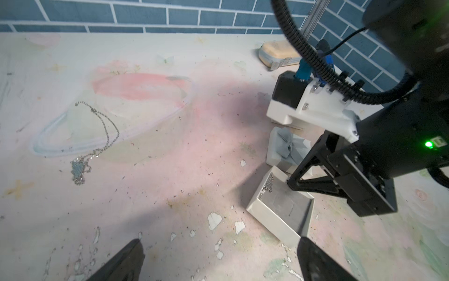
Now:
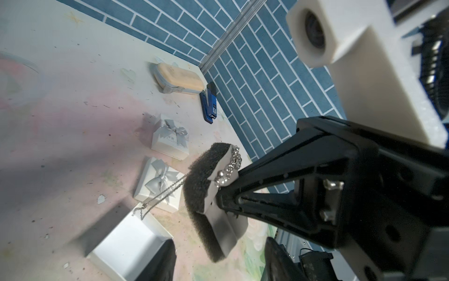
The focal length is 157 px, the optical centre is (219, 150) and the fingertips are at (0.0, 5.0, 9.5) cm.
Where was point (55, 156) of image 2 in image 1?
[210, 133]
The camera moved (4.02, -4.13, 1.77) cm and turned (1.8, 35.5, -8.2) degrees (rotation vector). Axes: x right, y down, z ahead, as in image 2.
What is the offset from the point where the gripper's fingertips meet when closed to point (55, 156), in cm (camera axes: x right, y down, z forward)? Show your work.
Same point in image 1: (210, 133)
Lens distortion: small
Without the rotation = (210, 133) rotated by (-1.8, -35.5, 8.2) degrees = (97, 124)
Parallax in x = 97 - 55 = 42 px
Pixels from centre = 97 - 219 = -122 px
Depth = (focal length * move right - pixels from centre * move ahead) / parallax = (157 * 4.02 - (-122) * 1.77) / 42 = (631.14 - (-215.94)) / 42 = 847.08 / 42 = 20.2 cm
Right of the camera = (x - centre x) * depth / focal length = (55 - 219) * 20.2 / 157 = -21.1 cm
Down from the camera = (y - centre y) * depth / focal length = (156 - 150) * 20.2 / 157 = 0.8 cm
From the fingertips = (right, down, depth) - fingertips = (-21.1, 0.8, 20.2) - (0.0, 5.0, 9.5) = (-21.1, -4.2, 10.7) cm
Between the fingers? no
